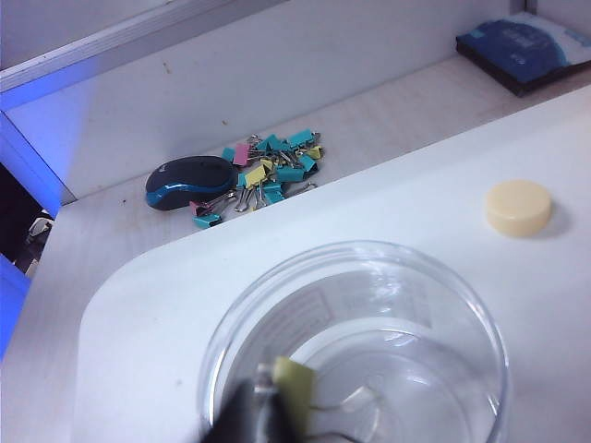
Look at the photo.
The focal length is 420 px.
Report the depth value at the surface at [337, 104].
505 mm
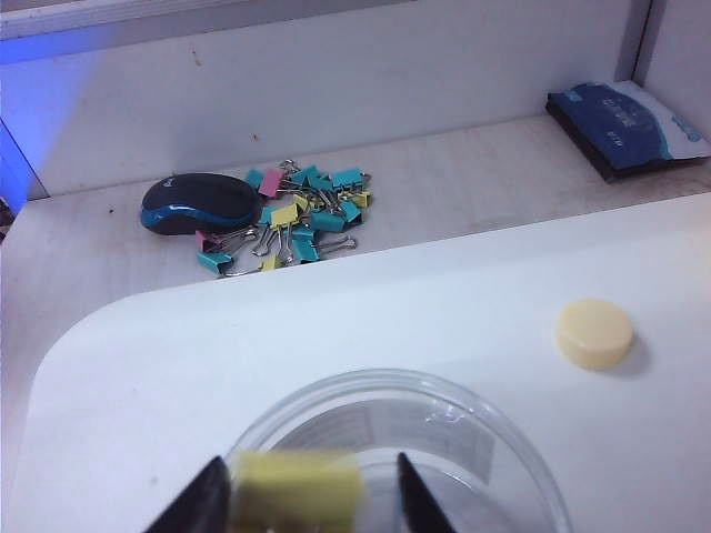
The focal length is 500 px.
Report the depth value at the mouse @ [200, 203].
410 mm
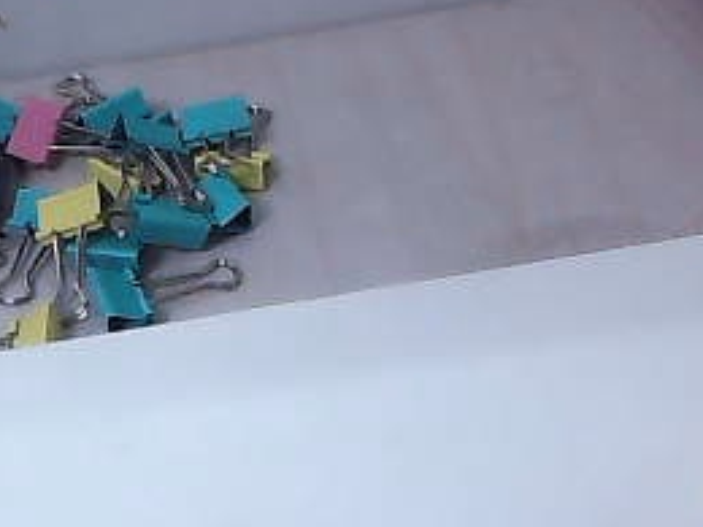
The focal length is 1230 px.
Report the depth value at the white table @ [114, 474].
274 mm
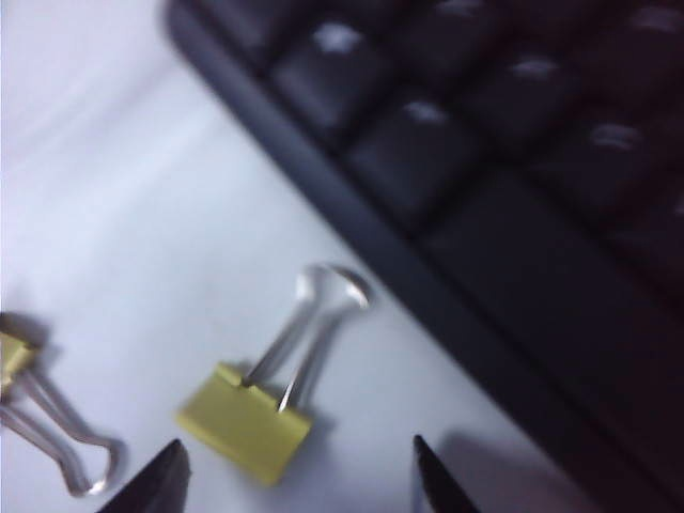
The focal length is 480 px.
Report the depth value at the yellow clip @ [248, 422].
107 mm
